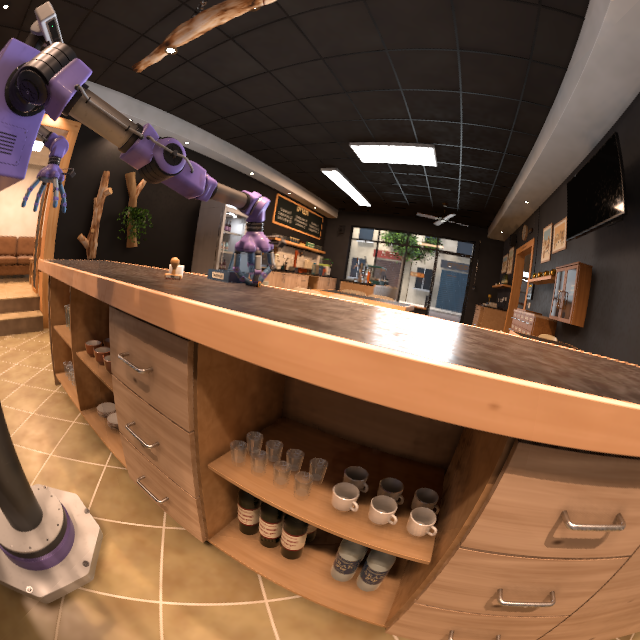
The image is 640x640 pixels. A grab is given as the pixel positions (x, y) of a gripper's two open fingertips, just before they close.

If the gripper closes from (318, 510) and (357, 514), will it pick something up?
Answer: No

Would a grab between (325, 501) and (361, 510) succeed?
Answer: Yes

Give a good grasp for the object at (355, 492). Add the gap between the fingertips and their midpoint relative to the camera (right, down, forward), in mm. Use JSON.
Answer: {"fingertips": [[327, 495], [360, 503]], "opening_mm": 80, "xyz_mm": [55, 419, 570]}

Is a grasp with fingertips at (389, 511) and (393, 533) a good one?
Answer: Yes

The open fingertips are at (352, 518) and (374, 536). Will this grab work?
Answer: No

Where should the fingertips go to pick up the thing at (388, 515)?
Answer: [[366, 509], [387, 526]]

